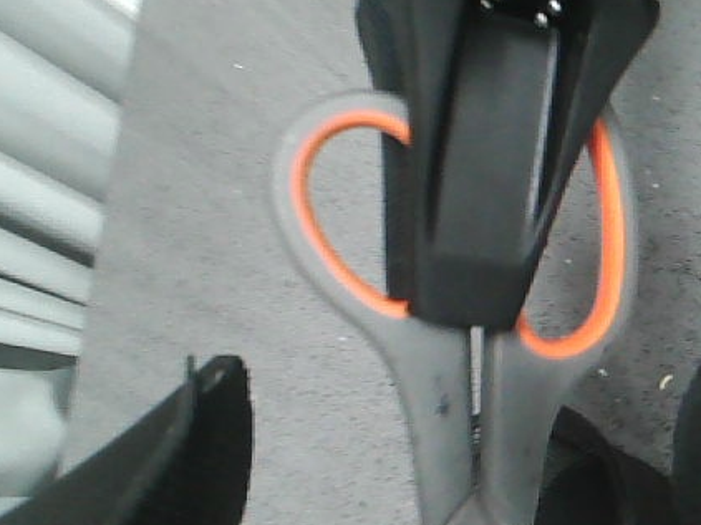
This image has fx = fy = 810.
How far above or below the gripper's pointing line is the scissors near column 476, row 484 in the wrist camera image, in inches?
=> Down by 1.8in.
Determine if the end effector, advanced 0.89in along its pointing direction, would still be short of the scissors near column 476, row 484. Yes or no?
=> Yes.
How far to the left or right of where the gripper is pointing is the scissors near column 476, row 484, in inches?
=> Right by 0.1in.
